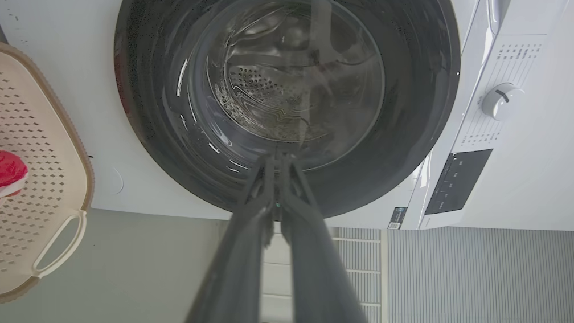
How far away does the point at [206, 135] sit from the point where this was shot?
(A) 51 cm (B) 90 cm
(A)
which of the point at [103, 116] and the point at [188, 228] does the camera see from farther away
(A) the point at [103, 116] (B) the point at [188, 228]
(B)
Depth comparison between the point at [121, 234] and the point at [88, 226]: which is farther?
(A) the point at [121, 234] (B) the point at [88, 226]
(A)
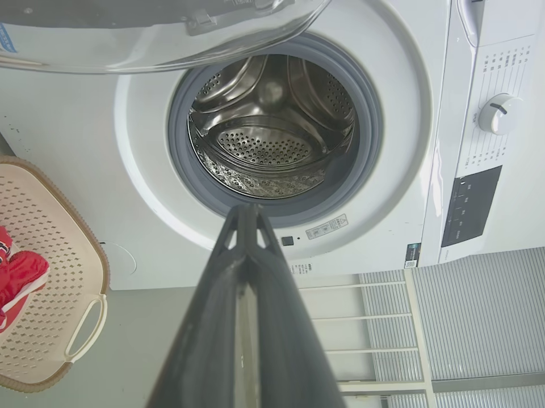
How far away does the point at [493, 311] sit from the point where this was shot?
(A) 384 cm (B) 187 cm
(B)
which of the point at [515, 347] and the point at [72, 217] does the camera see from farther away
(A) the point at [515, 347] (B) the point at [72, 217]
(A)
Depth comparison between the point at [6, 269] and the point at [94, 182]: which is farther?
(A) the point at [6, 269] (B) the point at [94, 182]
(B)
